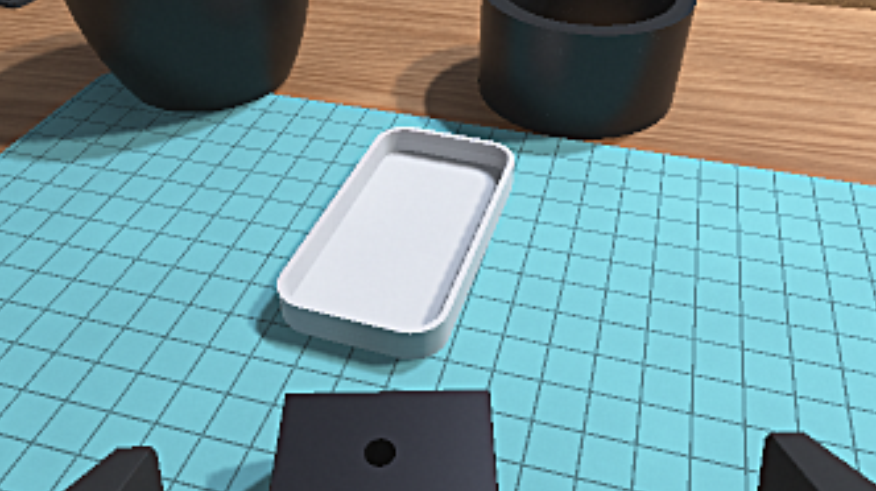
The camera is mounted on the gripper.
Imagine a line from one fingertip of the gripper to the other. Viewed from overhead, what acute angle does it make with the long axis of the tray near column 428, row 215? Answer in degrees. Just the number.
72
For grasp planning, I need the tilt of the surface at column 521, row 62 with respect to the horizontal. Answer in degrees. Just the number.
90
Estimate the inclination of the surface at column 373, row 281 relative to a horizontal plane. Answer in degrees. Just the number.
0
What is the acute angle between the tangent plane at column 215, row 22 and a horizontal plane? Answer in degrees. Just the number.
84
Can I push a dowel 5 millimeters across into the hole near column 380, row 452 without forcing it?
yes
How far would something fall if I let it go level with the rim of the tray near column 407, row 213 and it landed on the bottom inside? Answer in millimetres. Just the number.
10
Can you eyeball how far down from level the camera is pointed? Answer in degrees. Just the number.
42
